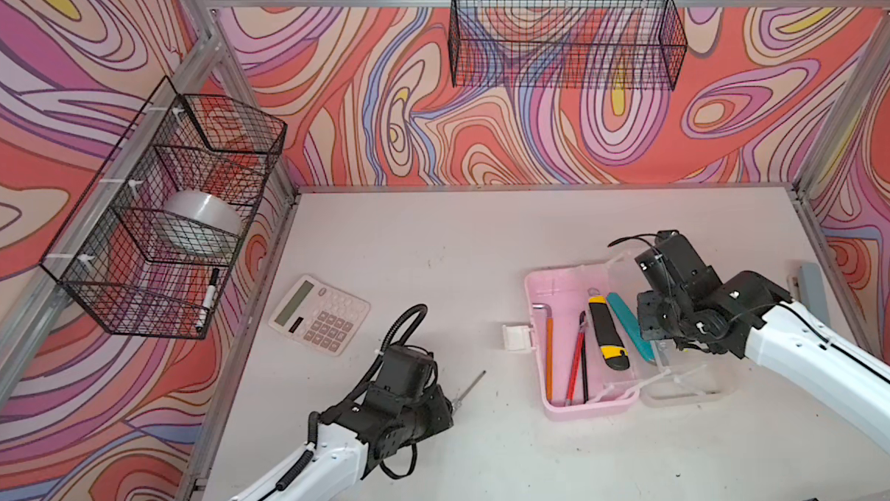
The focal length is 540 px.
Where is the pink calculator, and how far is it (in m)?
(316, 312), 0.999 m
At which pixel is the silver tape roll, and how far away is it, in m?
(191, 210), 0.749 m
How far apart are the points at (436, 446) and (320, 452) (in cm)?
33.3
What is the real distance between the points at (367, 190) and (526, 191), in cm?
38.1
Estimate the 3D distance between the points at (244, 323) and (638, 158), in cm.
90.1
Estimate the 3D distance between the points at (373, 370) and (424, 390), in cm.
11.9
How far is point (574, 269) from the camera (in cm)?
99.2
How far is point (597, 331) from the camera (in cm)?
90.6
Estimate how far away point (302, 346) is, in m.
0.97
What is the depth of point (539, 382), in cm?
86.4
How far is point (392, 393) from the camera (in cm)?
67.5
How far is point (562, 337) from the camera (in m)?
0.99
